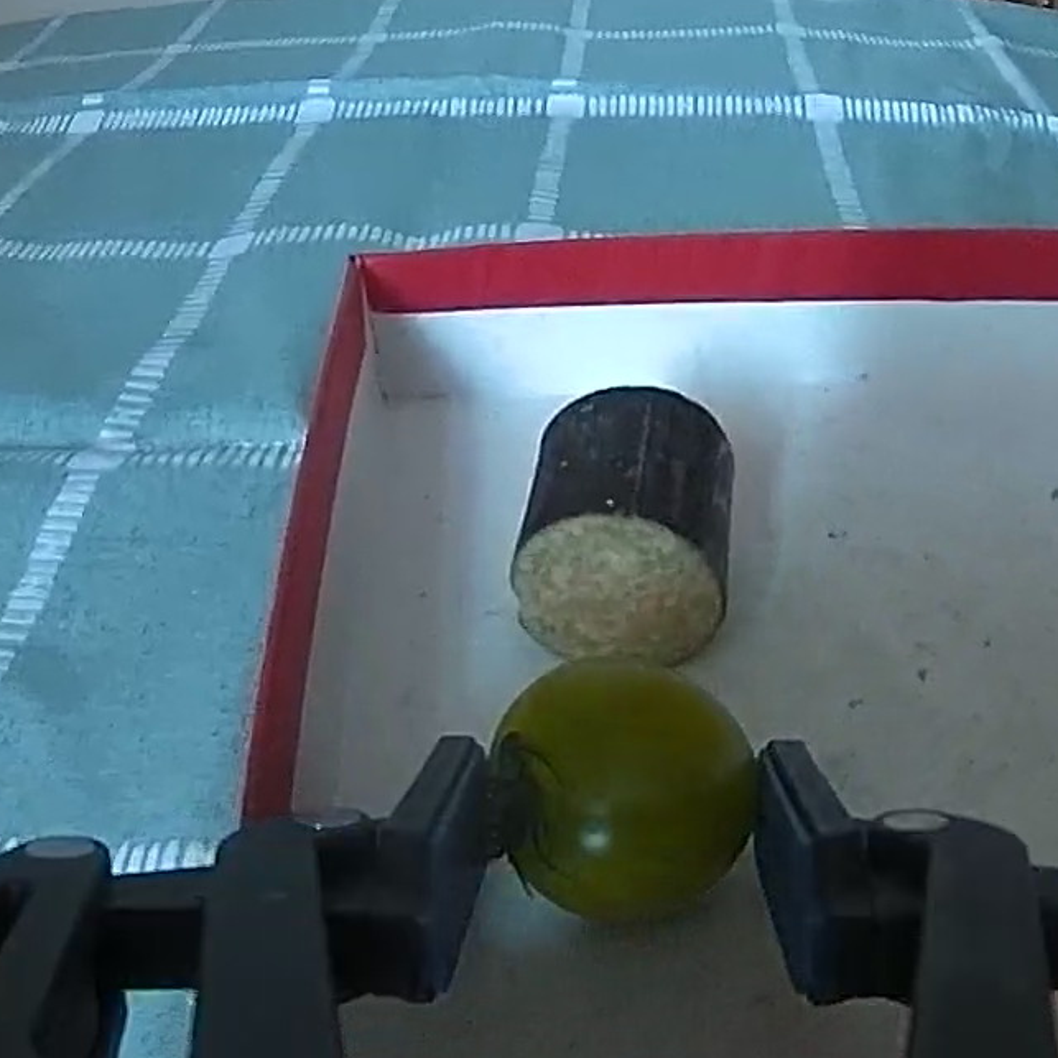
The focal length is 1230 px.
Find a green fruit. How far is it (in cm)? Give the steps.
Position in the image: (619, 765)
Opposite edges: (622, 662), (622, 918)
Size in the image = 918 − 662 = 256 px
True size ≈ 3.1 cm
Distance = focal length × true size ÷ size in the image = 1230 × 3.1 ÷ 256 = 14.9 cm
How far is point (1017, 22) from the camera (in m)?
0.53
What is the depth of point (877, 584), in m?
0.21
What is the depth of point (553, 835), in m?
0.14
